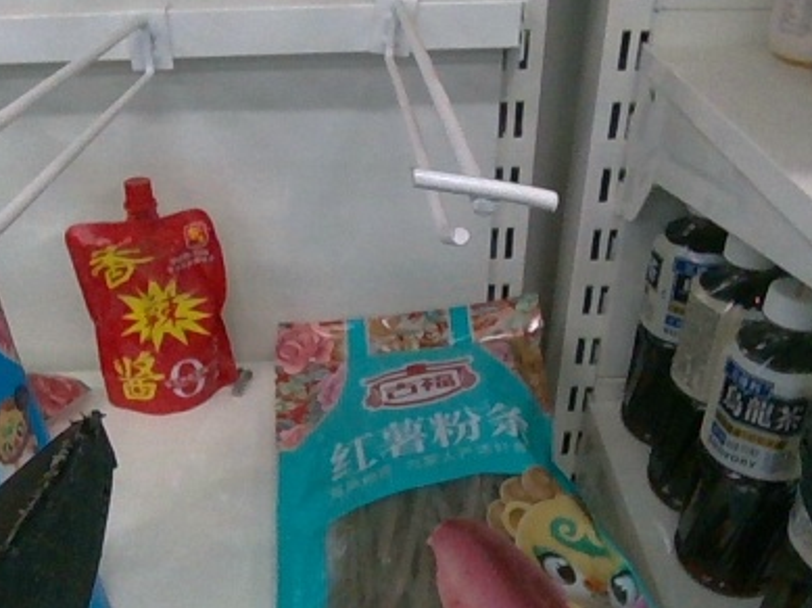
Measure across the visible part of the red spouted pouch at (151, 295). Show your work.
Real span ≈ 9.3 cm
Edge pixels: (89, 313), (224, 276)
Span in the image = √((224 − 89)² + (313 − 276)²) = 140 px
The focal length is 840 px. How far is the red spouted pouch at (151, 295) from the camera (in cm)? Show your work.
Distance from the camera = focal length × real span / span in the image = 840 × 9.3 / 140 = 55.8 cm
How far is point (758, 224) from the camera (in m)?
0.39
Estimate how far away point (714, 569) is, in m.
0.52
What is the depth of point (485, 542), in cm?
43.5
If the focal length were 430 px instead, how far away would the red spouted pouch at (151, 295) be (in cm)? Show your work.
Distance from the camera = focal length × real span / span in the image = 430 × 9.3 / 140 = 28.6 cm
